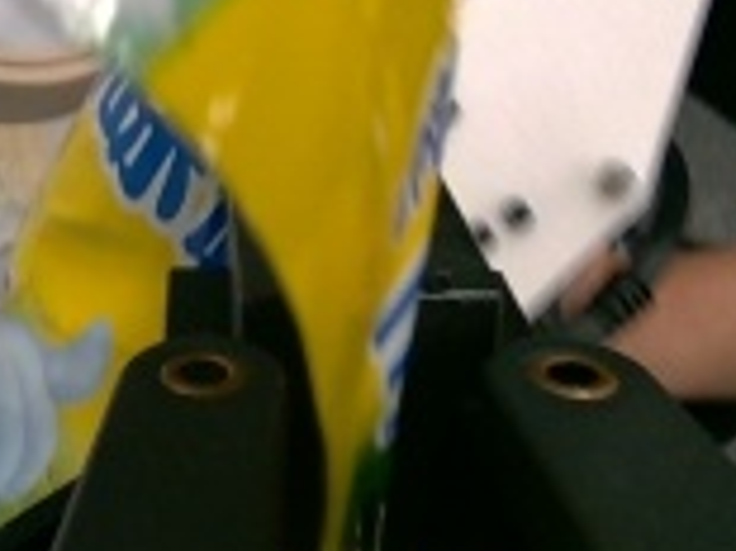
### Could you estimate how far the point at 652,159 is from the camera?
Somewhere near 172 mm.

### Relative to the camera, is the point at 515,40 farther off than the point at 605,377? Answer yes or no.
Yes

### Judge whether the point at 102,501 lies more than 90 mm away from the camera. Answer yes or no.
No

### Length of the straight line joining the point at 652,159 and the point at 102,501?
Estimated: 130 mm.

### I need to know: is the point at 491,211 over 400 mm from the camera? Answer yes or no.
No

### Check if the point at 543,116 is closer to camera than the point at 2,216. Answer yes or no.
Yes

